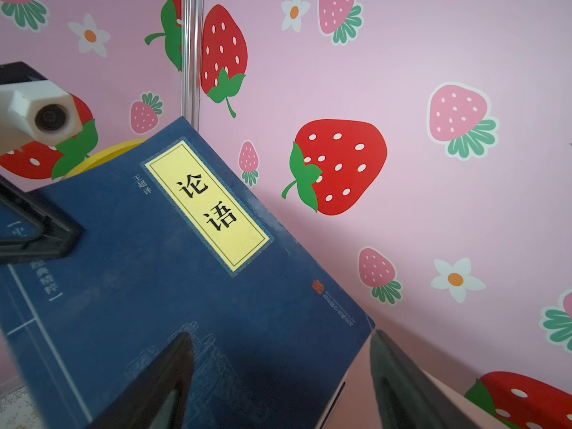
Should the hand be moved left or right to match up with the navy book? left
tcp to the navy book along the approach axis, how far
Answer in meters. 0.053 metres
